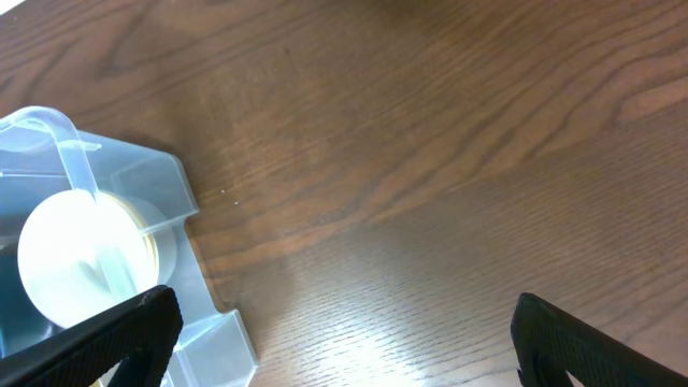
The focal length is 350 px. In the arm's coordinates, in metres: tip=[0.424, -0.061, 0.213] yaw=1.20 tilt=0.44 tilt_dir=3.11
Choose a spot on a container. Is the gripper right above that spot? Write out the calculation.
Container: at (44, 173)
Spot straight below the gripper: (380, 226)
Offset right in the picture ≈ -0.346 m
Offset up in the picture ≈ 0.048 m
Picture right, in the arm's axes = (cos(yaw), sin(yaw)) = (cos(1.20), sin(1.20)) = (0.362, 0.932)
Picture up, in the arm's axes = (-sin(yaw), cos(yaw)) = (-0.932, 0.362)
Move = offset right × picture right + offset up × picture up = -0.346 × (0.362, 0.932) + 0.048 × (-0.932, 0.362) = (-0.170, -0.305) m
New position = tip + move = (0.424, -0.061) + (-0.170, -0.305) = (0.254, -0.366) m
Distance to move = √((-0.170)² + (-0.305)²) = 0.349 m
Lined up (within 0.02 m)? 0.349 ≥ 0.02, so no
